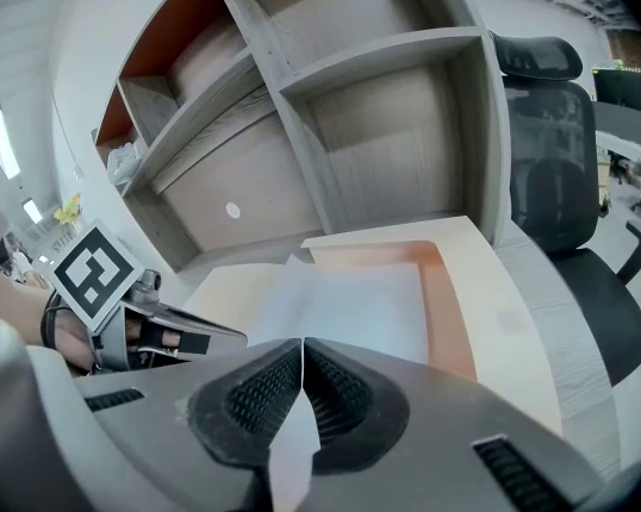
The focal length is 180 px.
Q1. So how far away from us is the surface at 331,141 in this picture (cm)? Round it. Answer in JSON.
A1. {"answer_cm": 30}

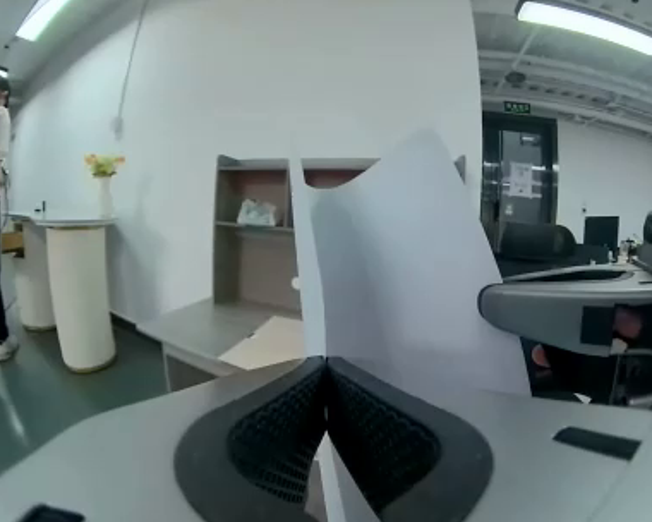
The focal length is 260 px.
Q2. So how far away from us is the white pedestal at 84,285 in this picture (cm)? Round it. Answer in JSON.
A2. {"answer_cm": 95}

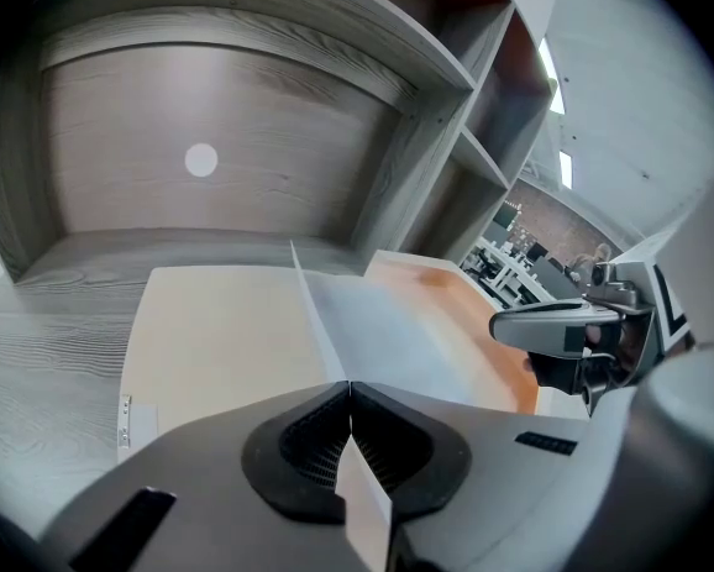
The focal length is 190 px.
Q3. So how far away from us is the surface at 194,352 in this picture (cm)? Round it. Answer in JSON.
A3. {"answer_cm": 12}

